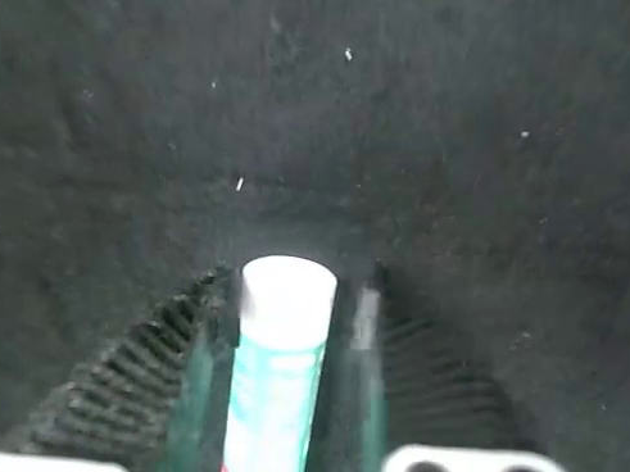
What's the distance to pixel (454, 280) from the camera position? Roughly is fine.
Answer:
14 cm
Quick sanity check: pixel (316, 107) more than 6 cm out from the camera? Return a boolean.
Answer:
true
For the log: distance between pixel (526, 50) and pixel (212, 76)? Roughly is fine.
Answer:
6 cm
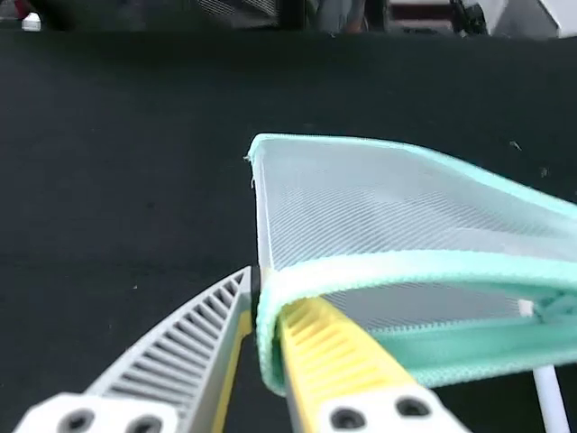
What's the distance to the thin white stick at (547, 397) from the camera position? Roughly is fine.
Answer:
25 cm
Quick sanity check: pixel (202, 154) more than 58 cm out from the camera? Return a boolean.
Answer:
false
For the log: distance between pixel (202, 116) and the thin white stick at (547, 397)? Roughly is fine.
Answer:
34 cm
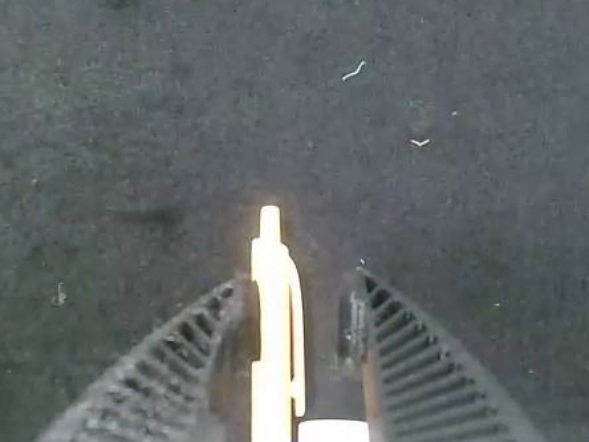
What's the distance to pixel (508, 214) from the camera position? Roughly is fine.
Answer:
18 cm
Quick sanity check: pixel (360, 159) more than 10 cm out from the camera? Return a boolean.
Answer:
true
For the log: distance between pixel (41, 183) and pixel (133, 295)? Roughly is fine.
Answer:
5 cm
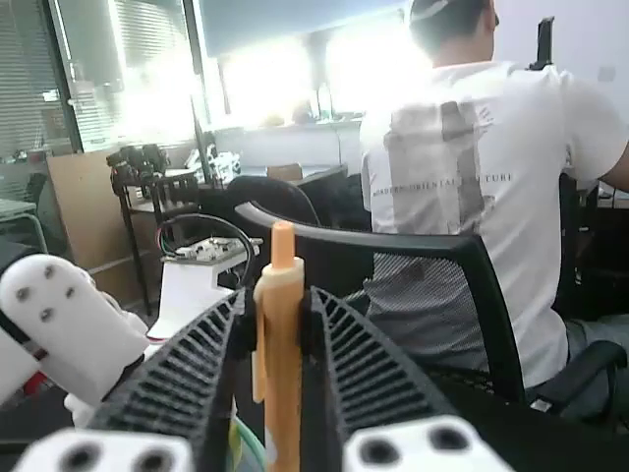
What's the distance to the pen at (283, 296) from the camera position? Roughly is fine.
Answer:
12 cm
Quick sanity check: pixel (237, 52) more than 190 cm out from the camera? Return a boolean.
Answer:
true
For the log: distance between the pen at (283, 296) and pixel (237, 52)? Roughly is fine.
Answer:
301 cm
